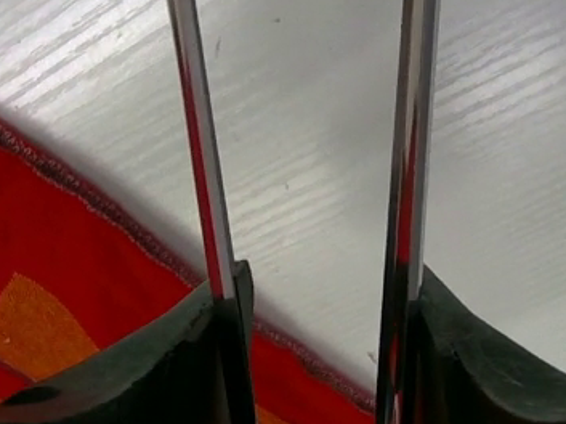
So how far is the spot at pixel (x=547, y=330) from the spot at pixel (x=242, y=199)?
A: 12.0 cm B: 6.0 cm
A
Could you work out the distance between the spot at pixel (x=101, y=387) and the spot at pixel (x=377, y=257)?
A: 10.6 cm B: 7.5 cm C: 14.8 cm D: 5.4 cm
C
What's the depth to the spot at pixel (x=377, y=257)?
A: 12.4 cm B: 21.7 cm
B
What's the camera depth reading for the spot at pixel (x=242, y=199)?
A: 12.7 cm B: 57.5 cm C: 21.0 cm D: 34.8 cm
C
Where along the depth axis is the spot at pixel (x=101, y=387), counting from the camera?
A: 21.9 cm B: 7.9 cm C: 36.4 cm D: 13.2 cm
B
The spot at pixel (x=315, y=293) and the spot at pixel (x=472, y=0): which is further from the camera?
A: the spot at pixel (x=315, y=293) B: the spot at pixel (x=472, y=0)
A
